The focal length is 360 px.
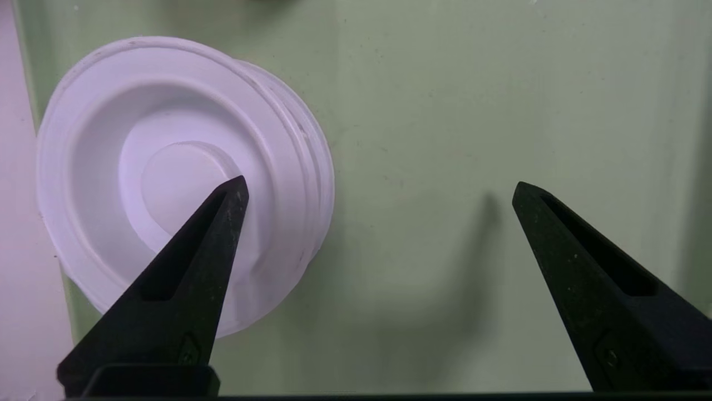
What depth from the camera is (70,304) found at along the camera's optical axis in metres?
0.16

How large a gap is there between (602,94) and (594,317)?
0.09 meters

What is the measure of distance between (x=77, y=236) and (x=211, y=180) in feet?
0.18

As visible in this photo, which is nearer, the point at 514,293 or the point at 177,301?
the point at 177,301

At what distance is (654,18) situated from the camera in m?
0.12

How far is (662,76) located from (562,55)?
1.39 inches

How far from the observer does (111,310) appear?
70mm

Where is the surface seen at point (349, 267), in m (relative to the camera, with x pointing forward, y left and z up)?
(0.157, 0.003, -0.028)

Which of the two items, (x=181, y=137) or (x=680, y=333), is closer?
(x=680, y=333)

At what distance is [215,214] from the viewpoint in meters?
0.10

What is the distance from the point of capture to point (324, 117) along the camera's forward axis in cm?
14.6

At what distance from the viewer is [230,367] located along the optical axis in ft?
0.57

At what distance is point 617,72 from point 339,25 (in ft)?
0.34

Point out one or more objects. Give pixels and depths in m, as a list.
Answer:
- white spool-like disc (167, 156): 0.133 m
- green tray (445, 112): 0.140 m

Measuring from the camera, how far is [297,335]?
0.17 metres

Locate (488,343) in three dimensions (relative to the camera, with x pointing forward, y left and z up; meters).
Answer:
(0.156, -0.058, -0.061)

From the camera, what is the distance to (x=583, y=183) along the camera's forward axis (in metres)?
0.14

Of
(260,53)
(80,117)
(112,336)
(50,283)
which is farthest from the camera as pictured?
(50,283)
